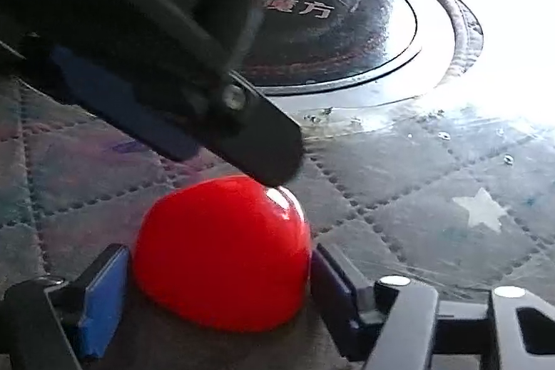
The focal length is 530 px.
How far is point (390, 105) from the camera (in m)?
0.253
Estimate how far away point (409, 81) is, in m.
0.271
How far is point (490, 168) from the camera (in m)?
0.216
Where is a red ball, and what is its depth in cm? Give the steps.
Pixel: (225, 253)
Opposite edges: (138, 231), (309, 270)
Apparent span = √((309 - 138)² + (270 - 231)²) = 175 px
Physical span ≈ 4.7 cm
Distance = focal length × physical span / apparent span = 530 × 4.7 / 175 = 14.2 cm
